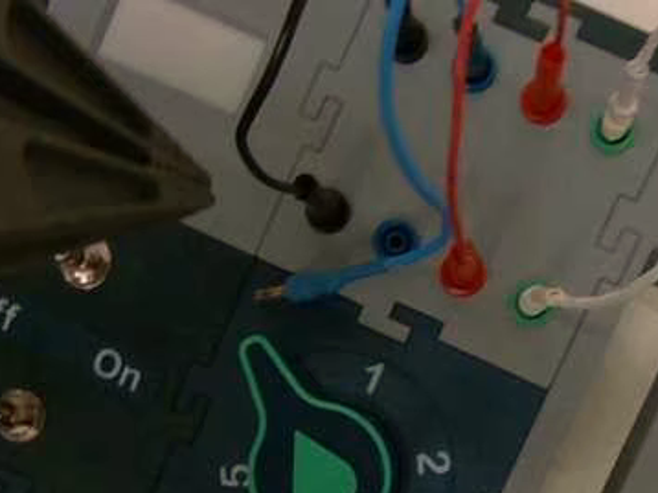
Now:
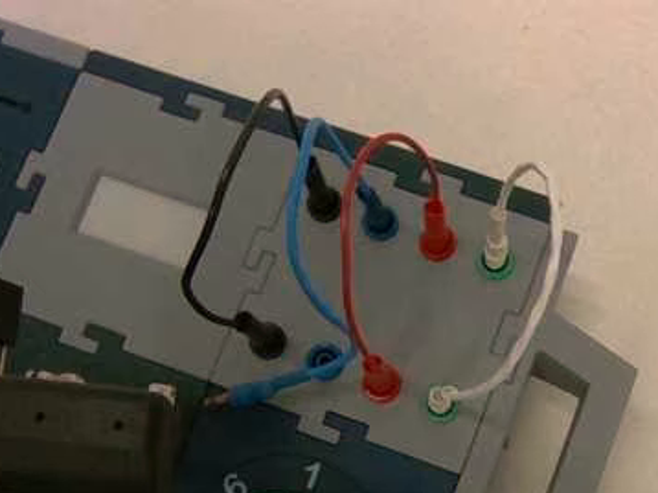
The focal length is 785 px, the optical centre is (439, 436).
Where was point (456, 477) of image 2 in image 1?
[543, 393]
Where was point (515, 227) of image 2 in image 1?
[650, 89]
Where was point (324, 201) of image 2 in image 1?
[407, 36]
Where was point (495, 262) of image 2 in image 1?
[614, 131]
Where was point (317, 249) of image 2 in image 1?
[392, 98]
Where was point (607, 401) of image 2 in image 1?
out of view
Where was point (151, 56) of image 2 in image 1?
out of view
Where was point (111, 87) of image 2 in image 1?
out of view
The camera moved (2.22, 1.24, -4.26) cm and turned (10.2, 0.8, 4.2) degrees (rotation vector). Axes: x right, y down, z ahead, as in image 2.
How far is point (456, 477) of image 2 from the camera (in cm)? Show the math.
In image 1: (543, 393)
Lens distortion: small
Without the rotation = (543, 393) rotated by (-10.2, -0.8, -4.2) degrees = (534, 526)
Parallax in x = 534 - 456 = 78 px
Pixels from centre = 534 - 439 = 95 px
Depth = (focal length × move right - pixels from centre × move ahead) / parallax = (785 × 2.22 - 95 × (-4.26)) / 78 = (1742.7 - (-404.7)) / 78 = 2147.4 / 78 = 27.5 cm
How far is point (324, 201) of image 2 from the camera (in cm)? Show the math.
In image 1: (407, 36)
Lens distortion: small
Without the rotation = (407, 36) rotated by (-10.2, -0.8, -4.2) degrees = (376, 202)
Parallax in x = 376 - 324 = 52 px
Pixels from centre = 376 - 439 = -63 px
Depth = (focal length × move right - pixels from centre × move ahead) / parallax = (785 × 2.22 - (-63) × (-4.26)) / 52 = (1742.7 - 268.38) / 52 = 1474.32 / 52 = 28.4 cm
